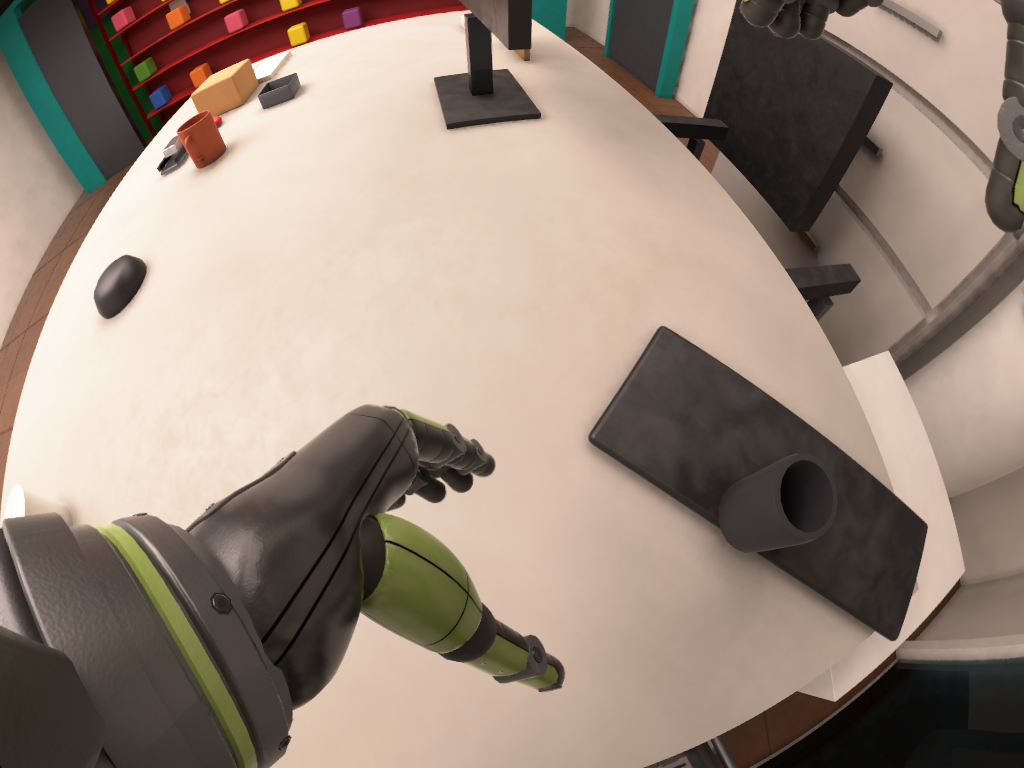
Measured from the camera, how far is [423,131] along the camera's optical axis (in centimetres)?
70.2

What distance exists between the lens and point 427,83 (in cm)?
83.7

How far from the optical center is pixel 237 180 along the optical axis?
67.2 cm

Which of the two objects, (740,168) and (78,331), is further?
(740,168)

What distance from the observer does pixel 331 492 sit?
0.277ft

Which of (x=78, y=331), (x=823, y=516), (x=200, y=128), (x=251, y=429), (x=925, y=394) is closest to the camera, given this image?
(x=823, y=516)

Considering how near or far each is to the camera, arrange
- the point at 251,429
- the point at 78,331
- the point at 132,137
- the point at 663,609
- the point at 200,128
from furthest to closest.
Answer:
1. the point at 132,137
2. the point at 200,128
3. the point at 78,331
4. the point at 251,429
5. the point at 663,609

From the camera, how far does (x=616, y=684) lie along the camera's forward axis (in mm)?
300

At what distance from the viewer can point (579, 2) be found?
10.038 ft

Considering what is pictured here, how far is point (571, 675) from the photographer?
1.006 ft

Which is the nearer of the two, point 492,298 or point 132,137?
point 492,298

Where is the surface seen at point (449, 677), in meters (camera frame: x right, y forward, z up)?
(-0.059, 0.306, -0.278)

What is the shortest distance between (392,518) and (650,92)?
11.426ft

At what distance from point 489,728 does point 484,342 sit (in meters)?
0.419

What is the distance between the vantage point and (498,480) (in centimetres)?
39.5

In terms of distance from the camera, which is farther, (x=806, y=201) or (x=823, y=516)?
(x=806, y=201)

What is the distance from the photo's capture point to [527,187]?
602mm

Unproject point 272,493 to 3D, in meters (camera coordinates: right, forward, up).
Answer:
(-0.053, 0.075, -0.024)

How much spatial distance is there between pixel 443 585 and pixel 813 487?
0.358 meters

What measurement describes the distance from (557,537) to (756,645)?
25.7 cm

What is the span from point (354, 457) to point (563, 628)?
1.063ft

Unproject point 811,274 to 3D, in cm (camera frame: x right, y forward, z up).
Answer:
(59.9, 62.6, 21.9)

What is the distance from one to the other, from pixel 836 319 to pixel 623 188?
1171 mm
